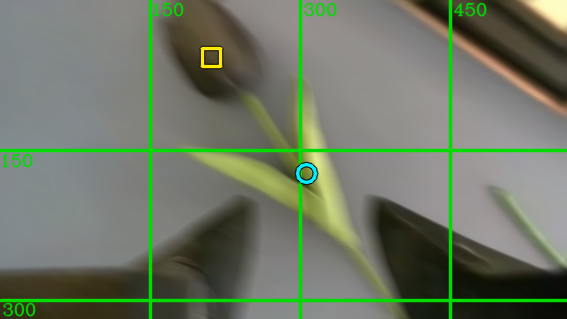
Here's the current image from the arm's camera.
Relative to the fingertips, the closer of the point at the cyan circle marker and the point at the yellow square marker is the point at the cyan circle marker.
